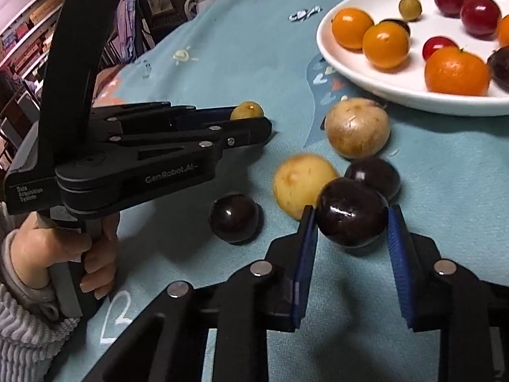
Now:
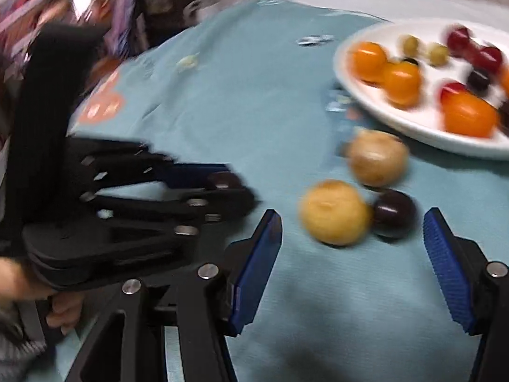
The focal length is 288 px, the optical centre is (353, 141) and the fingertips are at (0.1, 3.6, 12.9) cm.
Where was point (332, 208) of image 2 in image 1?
[296, 182]
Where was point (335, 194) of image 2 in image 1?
[299, 168]
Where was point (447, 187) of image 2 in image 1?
[435, 152]
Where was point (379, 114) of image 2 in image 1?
[359, 81]
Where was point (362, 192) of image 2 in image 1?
[341, 164]
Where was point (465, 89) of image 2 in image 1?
[453, 44]
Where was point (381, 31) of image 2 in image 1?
out of view
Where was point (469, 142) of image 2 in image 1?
[458, 100]
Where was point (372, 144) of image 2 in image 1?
[347, 112]
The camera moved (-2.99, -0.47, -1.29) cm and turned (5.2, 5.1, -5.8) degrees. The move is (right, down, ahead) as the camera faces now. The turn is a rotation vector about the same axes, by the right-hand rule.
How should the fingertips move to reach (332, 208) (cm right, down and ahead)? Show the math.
Same point in image 1: (296, 182)
Lens distortion: small
Without the rotation = (296, 182) rotated by (-5.2, -5.1, 5.8) degrees = (262, 203)
Parallax in x = 262 - 332 = -70 px
Pixels from centre = 262 - 353 = -91 px
Depth = (focal length * move right - pixels from centre * move ahead) / parallax = (288 * (-2.99) - (-91) * (-1.29)) / (-70) = (-861.12 - 117.39) / (-70) = -978.51 / (-70) = 14.0 cm
Right of the camera = (x - centre x) * depth / focal length = (332 - 353) * 14.0 / 288 = -1.0 cm
Down from the camera = (y - centre y) * depth / focal length = (208 - 141) * 14.0 / 288 = 3.3 cm
From the fingertips = (right, down, depth) - fingertips = (-1.0, 3.3, 14.0) - (0.1, 3.6, 12.9) = (-1.1, -0.3, 1.1) cm
Between the fingers? maybe
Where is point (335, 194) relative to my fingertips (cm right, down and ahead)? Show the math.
Same point in image 1: (299, 168)
Lens distortion: small
Without the rotation = (299, 168) rotated by (-5.2, -5.1, 5.8) degrees = (267, 188)
Parallax in x = 267 - 335 = -68 px
Pixels from centre = 267 - 353 = -86 px
Depth = (focal length * move right - pixels from centre * move ahead) / parallax = (288 * (-2.99) - (-86) * (-1.29)) / (-68) = (-861.12 - 110.94) / (-68) = -972.06 / (-68) = 14.3 cm
Right of the camera = (x - centre x) * depth / focal length = (335 - 353) * 14.3 / 288 = -0.9 cm
Down from the camera = (y - centre y) * depth / focal length = (194 - 141) * 14.3 / 288 = 2.6 cm
From the fingertips = (right, down, depth) - fingertips = (-0.9, 2.6, 14.3) - (0.1, 3.6, 12.9) = (-1.0, -1.0, 1.4) cm
Between the fingers? no
